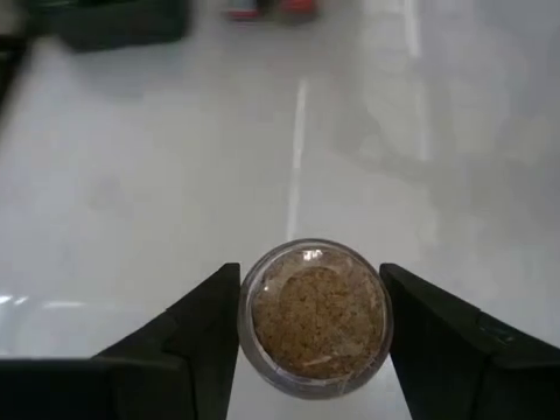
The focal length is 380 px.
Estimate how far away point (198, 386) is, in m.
0.065
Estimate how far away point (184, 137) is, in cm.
36.9
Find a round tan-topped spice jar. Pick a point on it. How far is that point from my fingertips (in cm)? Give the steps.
Where the fingertips would meet: at (312, 279), depth ≈ 11.0 cm
Round tan-topped spice jar: at (314, 309), depth ≈ 8.7 cm
Ahead = object depth - fingertip depth = 8.7 - 11.0 = -2.3 cm
Right of the fingertips ≈ -0.2 cm
Down from the fingertips ≈ 0.3 cm
Total distance = sqrt(ahead^2 + right^2 + down^2) = sqrt((-2.3)^2 + (-0.2)^2 + 0.3^2) = 2.3 cm
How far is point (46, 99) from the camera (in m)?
0.426
